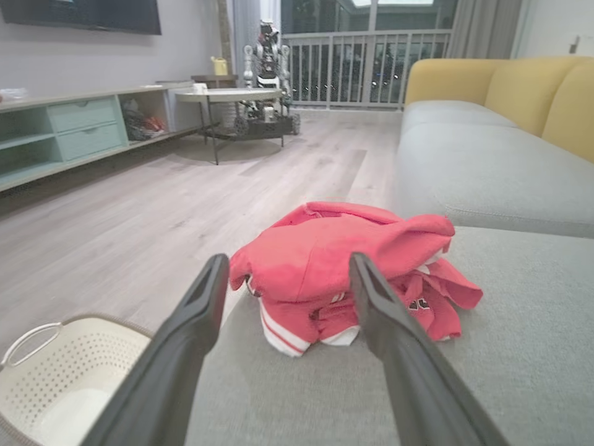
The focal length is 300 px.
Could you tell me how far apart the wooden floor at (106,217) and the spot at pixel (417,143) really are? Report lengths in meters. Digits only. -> 1.43
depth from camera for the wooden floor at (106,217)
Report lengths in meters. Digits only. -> 1.41
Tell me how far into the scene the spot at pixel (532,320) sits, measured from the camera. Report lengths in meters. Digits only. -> 0.30
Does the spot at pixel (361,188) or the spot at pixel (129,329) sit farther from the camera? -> spot at pixel (361,188)
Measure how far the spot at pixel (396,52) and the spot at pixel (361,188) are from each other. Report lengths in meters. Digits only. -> 2.76
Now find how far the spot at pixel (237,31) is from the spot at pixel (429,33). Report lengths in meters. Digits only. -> 2.25
